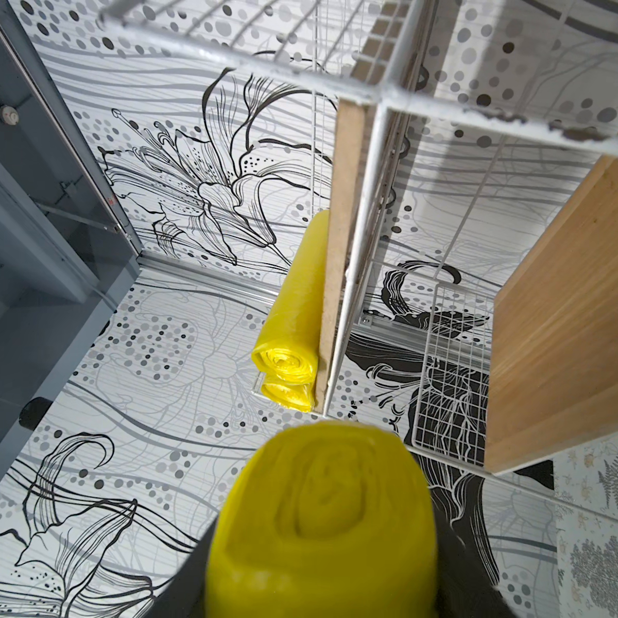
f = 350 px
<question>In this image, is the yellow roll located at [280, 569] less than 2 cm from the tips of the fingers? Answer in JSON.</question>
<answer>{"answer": false}</answer>
